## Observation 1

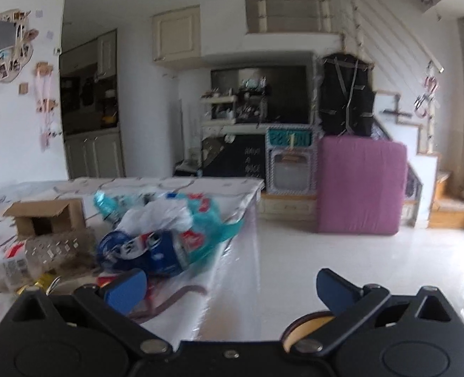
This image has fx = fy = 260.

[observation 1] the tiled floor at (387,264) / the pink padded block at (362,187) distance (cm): 63
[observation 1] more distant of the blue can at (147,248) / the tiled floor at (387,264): tiled floor
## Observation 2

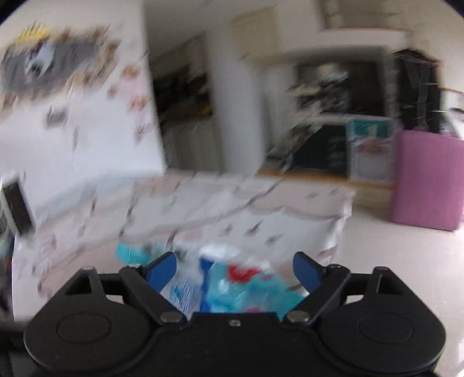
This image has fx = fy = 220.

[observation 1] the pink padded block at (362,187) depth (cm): 188
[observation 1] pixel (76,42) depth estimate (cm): 240
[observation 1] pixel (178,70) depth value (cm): 262
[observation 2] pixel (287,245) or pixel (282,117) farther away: pixel (282,117)
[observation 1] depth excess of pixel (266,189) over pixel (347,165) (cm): 46
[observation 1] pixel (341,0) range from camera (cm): 170
